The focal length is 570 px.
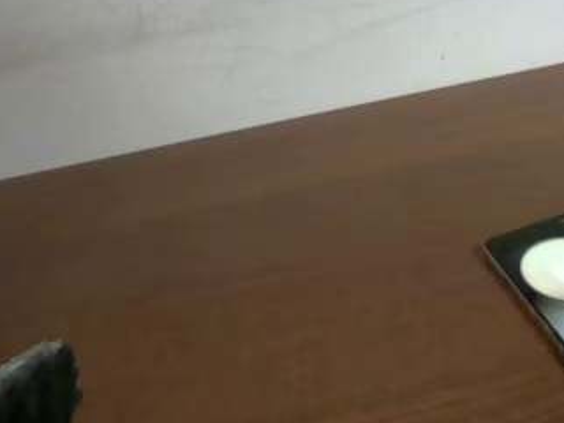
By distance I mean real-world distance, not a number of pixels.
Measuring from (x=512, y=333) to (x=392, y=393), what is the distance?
7.5 cm

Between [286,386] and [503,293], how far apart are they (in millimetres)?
138

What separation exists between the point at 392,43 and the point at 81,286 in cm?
37.1

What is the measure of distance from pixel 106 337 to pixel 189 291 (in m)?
0.06

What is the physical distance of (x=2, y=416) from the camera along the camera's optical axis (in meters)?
0.08

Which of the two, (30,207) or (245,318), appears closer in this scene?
(245,318)

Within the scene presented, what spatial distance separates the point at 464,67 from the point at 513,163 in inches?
7.28

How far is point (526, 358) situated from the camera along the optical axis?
29.1 cm

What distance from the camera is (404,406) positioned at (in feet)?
0.95

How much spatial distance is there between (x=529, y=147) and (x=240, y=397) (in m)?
0.31

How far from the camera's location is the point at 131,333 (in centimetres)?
39.5

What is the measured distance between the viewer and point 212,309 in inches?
15.49

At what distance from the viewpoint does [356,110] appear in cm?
60.6

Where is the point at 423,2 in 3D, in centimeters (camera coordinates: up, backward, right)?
(21.1, -55.4, 14.3)

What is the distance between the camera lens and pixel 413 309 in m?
0.34

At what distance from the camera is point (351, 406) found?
0.982 feet

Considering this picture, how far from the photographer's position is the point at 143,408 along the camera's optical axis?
33.9cm

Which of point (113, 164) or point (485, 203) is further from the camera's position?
point (113, 164)

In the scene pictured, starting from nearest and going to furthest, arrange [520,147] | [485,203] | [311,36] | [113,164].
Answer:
[485,203]
[520,147]
[311,36]
[113,164]

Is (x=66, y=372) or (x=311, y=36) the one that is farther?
(x=311, y=36)

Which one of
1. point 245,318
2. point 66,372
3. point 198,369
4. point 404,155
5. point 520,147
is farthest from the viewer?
point 404,155

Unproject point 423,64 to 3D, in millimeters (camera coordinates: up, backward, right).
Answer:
(157, -590, 151)

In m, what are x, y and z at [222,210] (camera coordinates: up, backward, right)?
(0.001, -0.500, -0.049)
